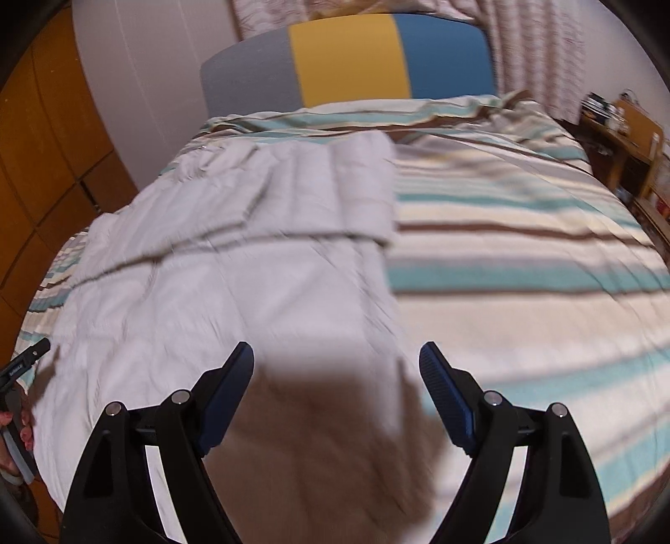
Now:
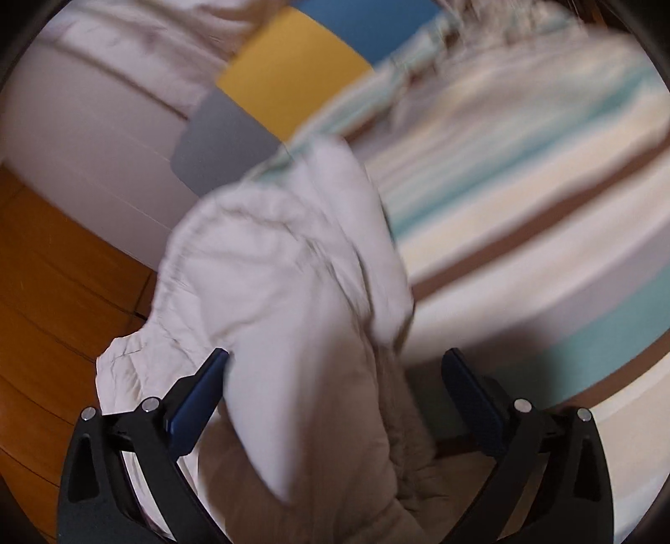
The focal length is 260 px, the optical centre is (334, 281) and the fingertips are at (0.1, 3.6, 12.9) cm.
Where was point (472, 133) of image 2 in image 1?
[457, 174]
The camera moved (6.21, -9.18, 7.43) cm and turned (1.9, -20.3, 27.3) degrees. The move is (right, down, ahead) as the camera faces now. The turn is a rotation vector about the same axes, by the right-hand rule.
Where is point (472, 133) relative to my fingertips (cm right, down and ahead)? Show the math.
In image 1: (457, 174)
Lens distortion: too large to triangulate
Depth by eye ≈ 15.6 cm
Right of the camera ≈ 10.6 cm
Down from the camera ≈ -11.5 cm
Offset = (right, down, depth) - fingertips = (10.6, -11.5, 15.6) - (0.1, 3.6, 12.9) = (10.5, -15.1, 2.7) cm
Between the fingers? no
